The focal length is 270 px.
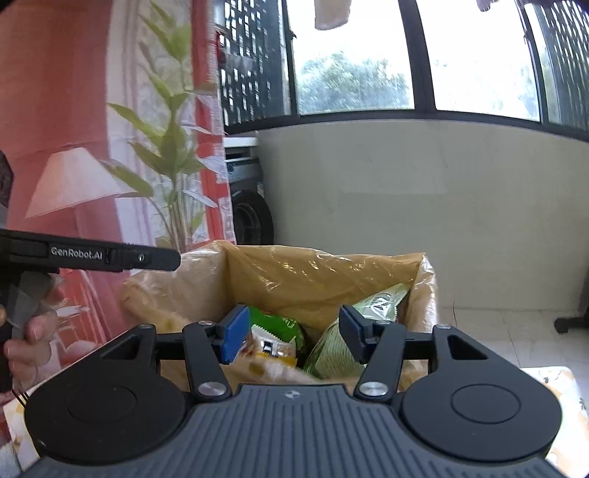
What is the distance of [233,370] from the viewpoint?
15.5cm

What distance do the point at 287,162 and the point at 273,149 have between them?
117 mm

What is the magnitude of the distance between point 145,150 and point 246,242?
886 millimetres

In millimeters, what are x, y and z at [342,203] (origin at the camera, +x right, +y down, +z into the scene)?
(262, -207, 1407)

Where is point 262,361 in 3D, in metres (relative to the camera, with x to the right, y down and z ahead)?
(-0.017, 0.069, 0.150)

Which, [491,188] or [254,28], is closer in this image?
[491,188]

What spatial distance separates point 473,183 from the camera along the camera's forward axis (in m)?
1.103

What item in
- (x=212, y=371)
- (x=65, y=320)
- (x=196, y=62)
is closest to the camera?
(x=212, y=371)

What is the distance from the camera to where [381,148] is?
124.5cm

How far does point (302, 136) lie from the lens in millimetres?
1383

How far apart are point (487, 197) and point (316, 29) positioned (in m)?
1.135

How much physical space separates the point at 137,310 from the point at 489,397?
0.266 meters

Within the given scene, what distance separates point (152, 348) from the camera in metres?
0.072

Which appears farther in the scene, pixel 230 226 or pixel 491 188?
pixel 491 188

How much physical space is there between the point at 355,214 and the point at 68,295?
1.281m

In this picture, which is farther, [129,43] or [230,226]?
[230,226]

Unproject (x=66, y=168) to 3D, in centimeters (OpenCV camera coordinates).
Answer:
(-46.8, -15.5, 41.2)

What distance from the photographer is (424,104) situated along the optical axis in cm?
121.1

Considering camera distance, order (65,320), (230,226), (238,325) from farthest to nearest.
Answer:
(230,226) > (65,320) > (238,325)

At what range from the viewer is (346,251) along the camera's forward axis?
1.477 metres

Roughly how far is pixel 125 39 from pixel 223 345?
76.1 cm

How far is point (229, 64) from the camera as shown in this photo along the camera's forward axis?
1366 mm

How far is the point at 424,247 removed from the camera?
4.268 ft
